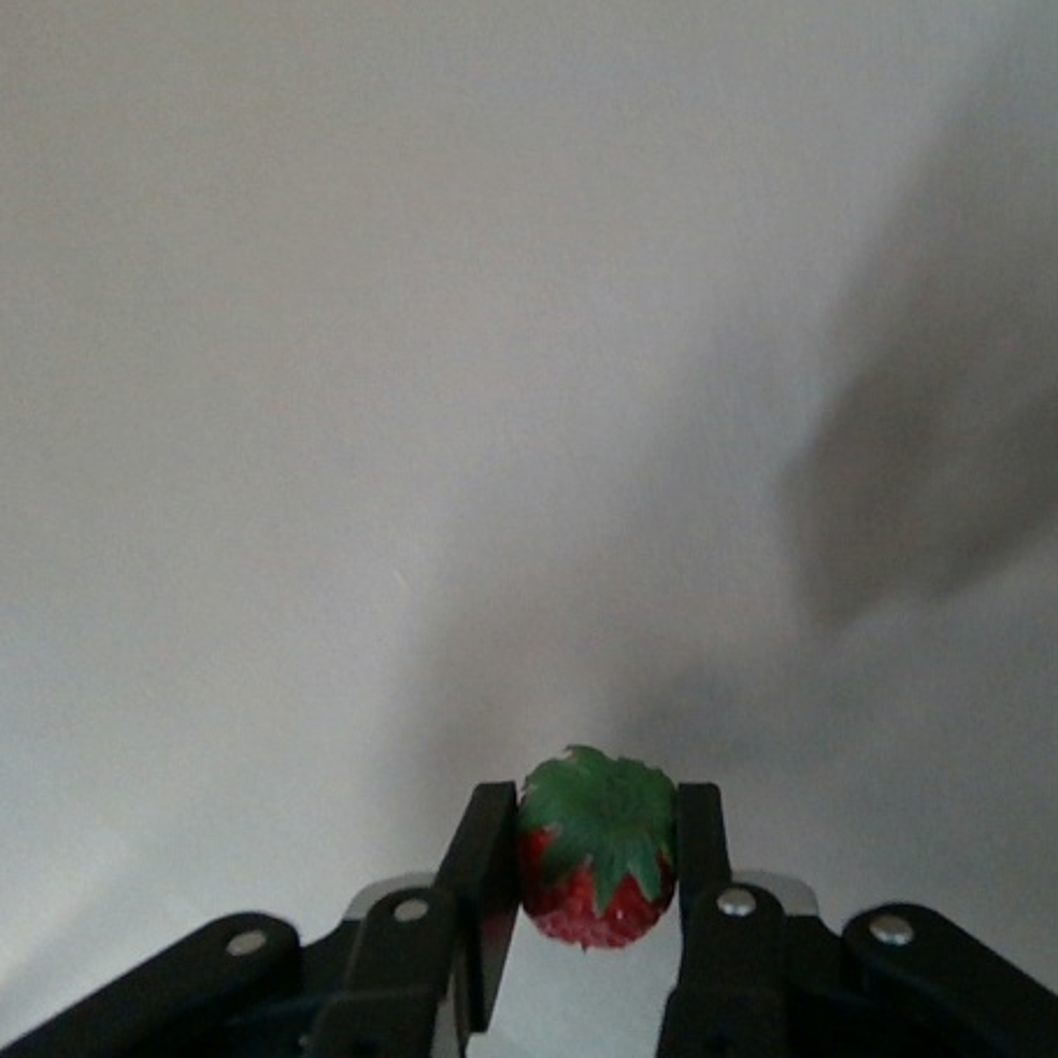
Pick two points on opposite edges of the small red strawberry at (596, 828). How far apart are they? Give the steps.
Actual span ~ 3.2 cm
Opposite edges: (596, 749), (596, 947)
Span in the image = 947 - 749 = 198 px
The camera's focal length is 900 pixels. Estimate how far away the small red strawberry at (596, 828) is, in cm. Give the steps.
Distance from the camera = focal length * actual span / span in the image = 900 * 3.2 / 198 = 14.5 cm
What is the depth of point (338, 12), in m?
0.19
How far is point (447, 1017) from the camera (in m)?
0.10
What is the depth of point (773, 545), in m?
0.20
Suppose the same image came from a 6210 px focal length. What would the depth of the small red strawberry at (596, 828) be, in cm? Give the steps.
Distance from the camera = focal length * actual span / span in the image = 6210 * 3.2 / 198 = 100.4 cm
